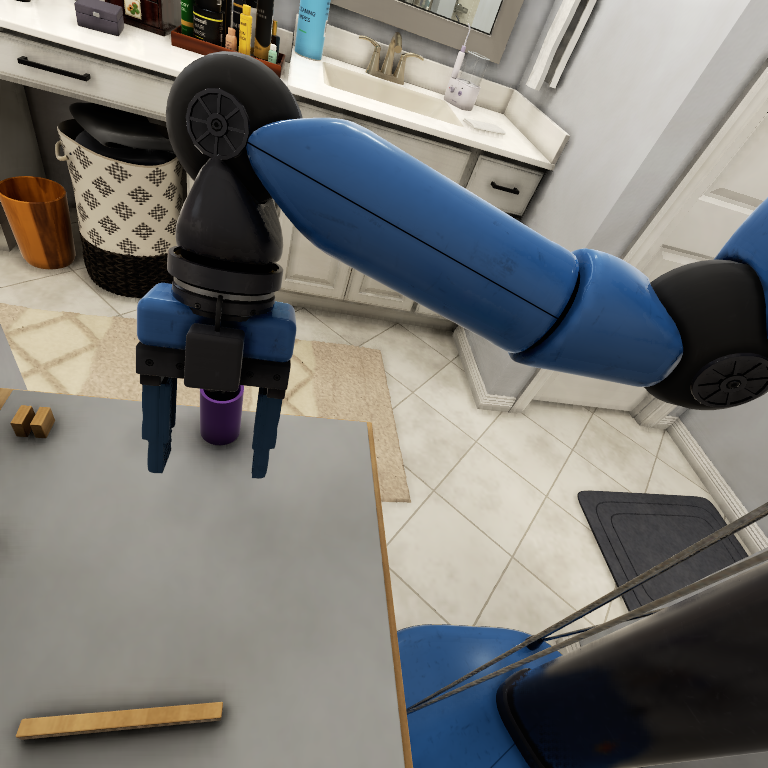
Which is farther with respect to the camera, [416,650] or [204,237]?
[416,650]

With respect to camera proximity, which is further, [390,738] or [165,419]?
[390,738]

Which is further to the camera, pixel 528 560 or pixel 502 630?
pixel 528 560

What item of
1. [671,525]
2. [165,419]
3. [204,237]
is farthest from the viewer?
[671,525]

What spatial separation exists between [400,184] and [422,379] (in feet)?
5.678

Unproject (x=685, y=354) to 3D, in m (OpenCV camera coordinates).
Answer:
(0.179, -0.018, 0.259)

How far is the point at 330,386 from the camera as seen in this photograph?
1754 mm

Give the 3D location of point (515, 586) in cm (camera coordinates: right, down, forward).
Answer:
(42.0, 64.6, 139.4)

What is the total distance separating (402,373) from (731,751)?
1531 millimetres

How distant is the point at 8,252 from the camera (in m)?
1.768

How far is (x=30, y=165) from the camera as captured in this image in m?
1.845

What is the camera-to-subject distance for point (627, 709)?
0.640m

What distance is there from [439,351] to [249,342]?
6.207ft

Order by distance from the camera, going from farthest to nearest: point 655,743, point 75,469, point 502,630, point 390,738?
point 502,630 > point 655,743 > point 75,469 > point 390,738

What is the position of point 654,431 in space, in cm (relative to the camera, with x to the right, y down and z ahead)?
(135.5, 23.8, 218.7)

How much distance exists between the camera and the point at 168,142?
1536mm

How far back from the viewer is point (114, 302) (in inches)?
68.69

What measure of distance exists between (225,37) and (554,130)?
1.233m

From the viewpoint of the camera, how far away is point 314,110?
4.608 feet

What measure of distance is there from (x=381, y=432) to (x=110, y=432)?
1231 mm

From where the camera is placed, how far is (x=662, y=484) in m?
1.930

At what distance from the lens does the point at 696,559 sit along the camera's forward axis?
1.669 m

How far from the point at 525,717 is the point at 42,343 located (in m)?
1.781
